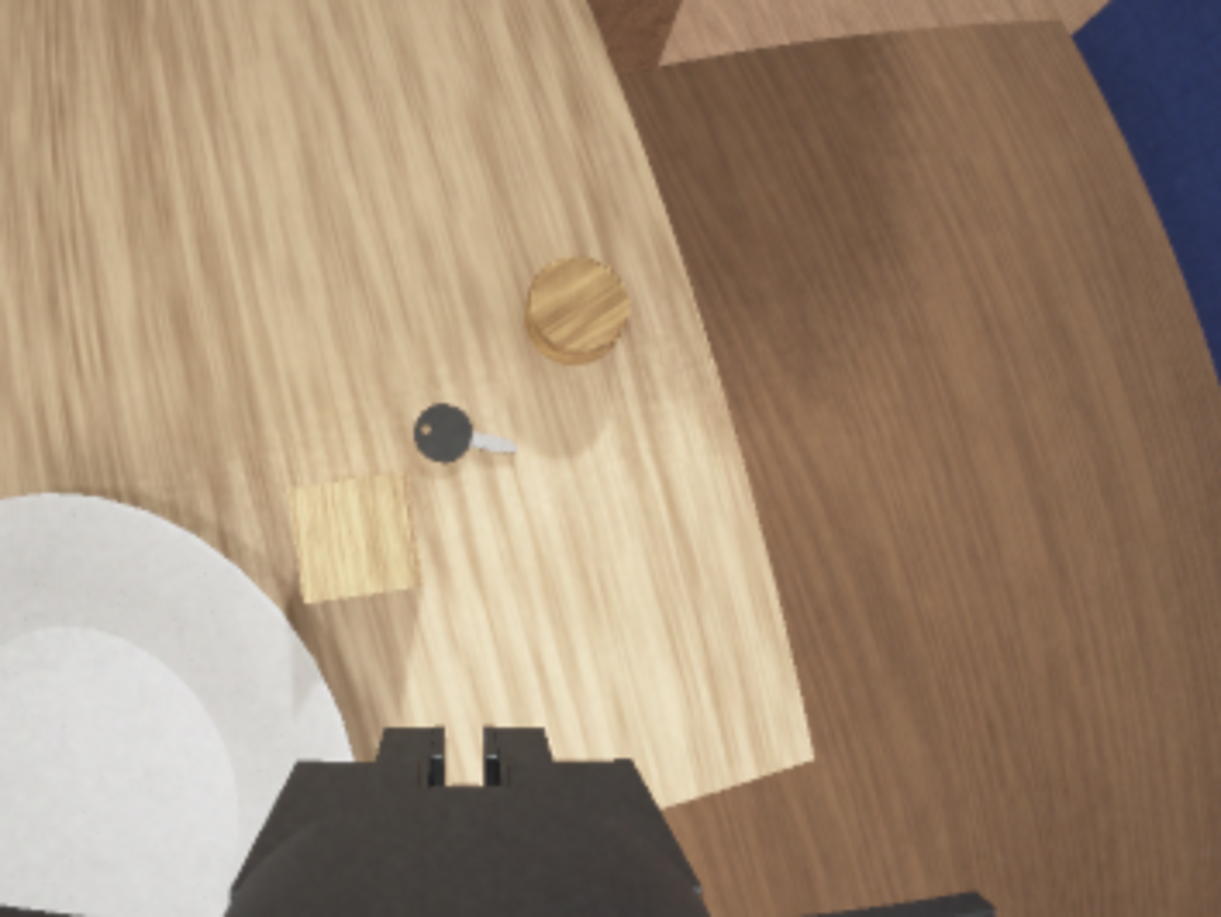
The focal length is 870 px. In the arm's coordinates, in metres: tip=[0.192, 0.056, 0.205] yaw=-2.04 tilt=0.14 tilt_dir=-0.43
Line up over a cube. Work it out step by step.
Cube: pixel (356, 536)
Going straight down, the gripper lands at: (466, 663)
Offset right in the image ≈ -0.037 m
Offset up in the image ≈ 0.049 m
Image right, in the arm's axes = (cos(yaw), sin(yaw)) = (cos(-2.04), sin(-2.04)) = (-0.452, -0.892)
Image up, in the arm's axes = (-sin(yaw), cos(yaw)) = (0.892, -0.452)
Move = offset right · image right + offset up · image up = -0.037 · (-0.452, -0.892) + 0.049 · (0.892, -0.452) = (0.060, 0.011) m
Target = tip + move = (0.192, 0.056) + (0.060, 0.011) = (0.252, 0.067) m
Length of the move = √(0.060² + 0.011²) = 0.061 m
Lined up before the move (within 0.02 m)? 0.061 ≥ 0.02, so no
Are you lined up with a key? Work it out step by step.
Key: pixel (453, 436)
Going straight down, the gripper lands at: (466, 663)
Offset right in the image ≈ -0.005 m
Offset up in the image ≈ 0.091 m
Image right, in the arm's axes = (cos(yaw), sin(yaw)) = (cos(-2.04), sin(-2.04)) = (-0.452, -0.892)
Image up, in the arm's axes = (-sin(yaw), cos(yaw)) = (0.892, -0.452)
Move = offset right · image right + offset up · image up = -0.005 · (-0.452, -0.892) + 0.091 · (0.892, -0.452) = (0.083, -0.037) m
Target = tip + move = (0.192, 0.056) + (0.083, -0.037) = (0.275, 0.019) m
Length of the move = √(0.083² + (-0.037)²) = 0.091 m
Lined up (within 0.02 m)? 0.091 ≥ 0.02, so no
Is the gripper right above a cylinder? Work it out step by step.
Cylinder: pixel (574, 311)
Going straight down, the gripper lands at: (466, 663)
Offset right in the image ≈ 0.042 m
Offset up in the image ≈ 0.136 m
Image right, in the arm's axes = (cos(yaw), sin(yaw)) = (cos(-2.04), sin(-2.04)) = (-0.452, -0.892)
Image up, in the arm's axes = (-sin(yaw), cos(yaw)) = (0.892, -0.452)
Move = offset right · image right + offset up · image up = 0.042 · (-0.452, -0.892) + 0.136 · (0.892, -0.452) = (0.102, -0.099) m
Target = tip + move = (0.192, 0.056) + (0.102, -0.099) = (0.294, -0.043) m
Length of the move = √(0.102² + (-0.099)²) = 0.142 m
Lined up (within 0.02 m)? 0.142 ≥ 0.02, so no
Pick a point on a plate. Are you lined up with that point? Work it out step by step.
Plate: pixel (63, 736)
Going straight down, the gripper lands at: (466, 663)
Offset right in the image ≈ -0.171 m
Offset up in the image ≈ -0.032 m
Image right, in the arm's axes = (cos(yaw), sin(yaw)) = (cos(-2.04), sin(-2.04)) = (-0.452, -0.892)
Image up, in the arm's axes = (-sin(yaw), cos(yaw)) = (0.892, -0.452)
Move = offset right · image right + offset up · image up = -0.171 · (-0.452, -0.892) + (-0.032) · (0.892, -0.452) = (0.049, 0.167) m
Target = tip + move = (0.192, 0.056) + (0.049, 0.167) = (0.241, 0.223) m
Length of the move = √(0.049² + 0.167²) = 0.174 m
Lined up (within 0.02 m)? 0.174 ≥ 0.02, so no
